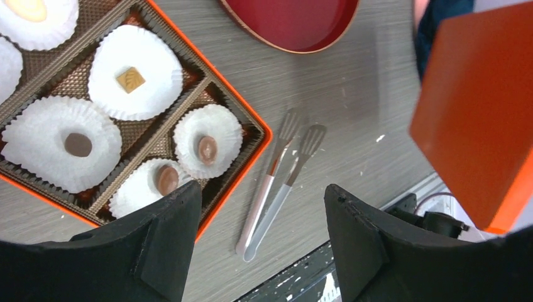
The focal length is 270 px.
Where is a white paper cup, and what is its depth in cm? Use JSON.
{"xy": [212, 122], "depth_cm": 35.6}
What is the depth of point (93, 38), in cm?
24.5
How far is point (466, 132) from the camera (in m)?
0.292
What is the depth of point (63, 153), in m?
0.266
